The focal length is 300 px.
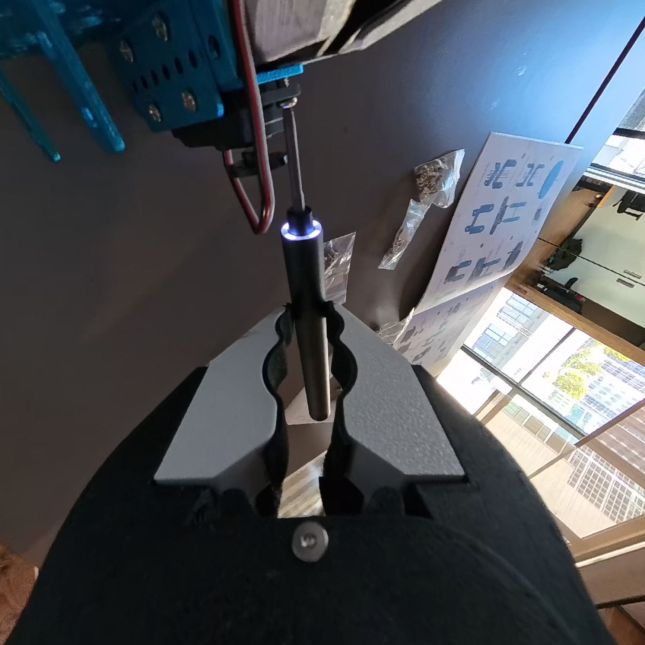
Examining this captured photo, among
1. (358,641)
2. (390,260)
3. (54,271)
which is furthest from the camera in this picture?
(390,260)

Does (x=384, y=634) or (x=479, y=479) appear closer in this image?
(x=384, y=634)

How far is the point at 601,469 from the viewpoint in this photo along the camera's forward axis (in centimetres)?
315.0

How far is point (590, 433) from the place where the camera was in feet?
10.372

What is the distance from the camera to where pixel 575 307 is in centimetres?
406.5

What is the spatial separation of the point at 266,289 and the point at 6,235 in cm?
12.2

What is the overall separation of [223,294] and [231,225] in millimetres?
43

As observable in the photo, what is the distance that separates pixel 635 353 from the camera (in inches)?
101.25

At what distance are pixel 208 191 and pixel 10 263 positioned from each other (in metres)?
0.080

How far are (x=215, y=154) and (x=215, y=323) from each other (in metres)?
0.096

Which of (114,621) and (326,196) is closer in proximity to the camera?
(114,621)

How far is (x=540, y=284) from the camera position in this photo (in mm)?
4707

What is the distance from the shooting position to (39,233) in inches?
4.32

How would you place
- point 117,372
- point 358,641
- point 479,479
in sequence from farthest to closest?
point 117,372, point 479,479, point 358,641

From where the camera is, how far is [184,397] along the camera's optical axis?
0.267 feet

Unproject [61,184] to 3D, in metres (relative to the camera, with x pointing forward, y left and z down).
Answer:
(0.106, 0.094, -0.049)

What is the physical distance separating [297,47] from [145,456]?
9.8 centimetres

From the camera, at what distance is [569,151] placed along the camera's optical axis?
0.395 metres

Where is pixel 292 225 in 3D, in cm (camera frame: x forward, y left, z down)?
(11.3, 1.2, -3.6)

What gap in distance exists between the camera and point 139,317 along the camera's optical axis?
6.07 inches

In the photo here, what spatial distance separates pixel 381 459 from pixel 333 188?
0.165m

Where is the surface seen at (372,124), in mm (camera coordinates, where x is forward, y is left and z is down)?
(177, -28, -114)

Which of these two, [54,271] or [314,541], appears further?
[54,271]
